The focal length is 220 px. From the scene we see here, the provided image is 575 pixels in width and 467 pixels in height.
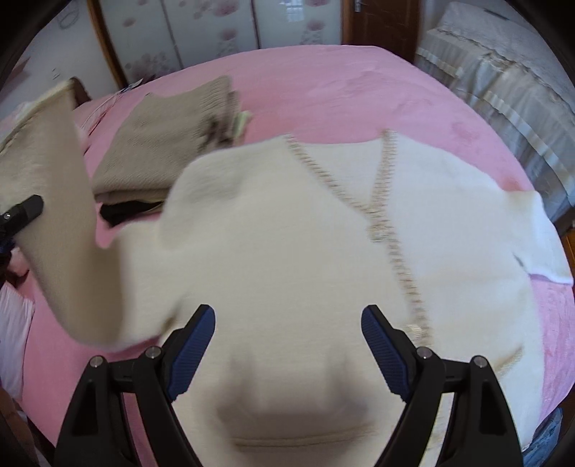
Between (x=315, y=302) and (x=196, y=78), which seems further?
(x=196, y=78)

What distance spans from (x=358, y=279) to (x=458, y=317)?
130mm

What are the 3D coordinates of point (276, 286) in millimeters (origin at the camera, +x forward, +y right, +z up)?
(219, -11, -40)

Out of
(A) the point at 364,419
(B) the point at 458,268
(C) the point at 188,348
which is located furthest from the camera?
(B) the point at 458,268

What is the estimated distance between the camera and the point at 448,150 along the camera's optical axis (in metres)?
0.318

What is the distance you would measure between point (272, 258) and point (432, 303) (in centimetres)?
18.2

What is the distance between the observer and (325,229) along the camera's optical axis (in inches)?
9.79

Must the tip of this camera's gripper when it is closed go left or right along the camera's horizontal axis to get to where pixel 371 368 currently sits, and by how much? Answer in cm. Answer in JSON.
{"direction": "right", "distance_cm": 7.6}

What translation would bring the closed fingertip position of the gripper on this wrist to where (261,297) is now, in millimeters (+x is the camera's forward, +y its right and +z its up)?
(86, -27, -14)

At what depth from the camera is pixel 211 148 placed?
27.8 cm

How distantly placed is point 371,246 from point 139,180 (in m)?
0.318

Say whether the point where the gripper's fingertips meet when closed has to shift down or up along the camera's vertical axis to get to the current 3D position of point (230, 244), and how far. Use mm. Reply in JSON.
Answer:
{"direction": "up", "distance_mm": 38}

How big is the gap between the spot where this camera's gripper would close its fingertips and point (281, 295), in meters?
0.087

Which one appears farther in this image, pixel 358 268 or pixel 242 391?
pixel 358 268

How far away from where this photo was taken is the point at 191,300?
0.703 ft

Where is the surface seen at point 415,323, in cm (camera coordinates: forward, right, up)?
(18.6, 12.9, -7.8)

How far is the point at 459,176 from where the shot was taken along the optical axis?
0.269m

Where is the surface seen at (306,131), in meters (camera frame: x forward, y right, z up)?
(0.362, 0.035, 0.208)

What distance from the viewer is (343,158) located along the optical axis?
30.2 cm

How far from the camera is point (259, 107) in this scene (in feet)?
1.417

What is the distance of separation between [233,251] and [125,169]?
0.224m

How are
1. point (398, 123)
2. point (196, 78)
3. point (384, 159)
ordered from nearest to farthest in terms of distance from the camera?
point (384, 159), point (398, 123), point (196, 78)

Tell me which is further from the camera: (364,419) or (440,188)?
(440,188)

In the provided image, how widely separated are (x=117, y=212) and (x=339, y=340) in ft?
1.229

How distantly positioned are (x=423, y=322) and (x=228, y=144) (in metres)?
0.352

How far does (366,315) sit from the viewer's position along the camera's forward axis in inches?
4.23

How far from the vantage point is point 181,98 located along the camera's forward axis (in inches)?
12.95
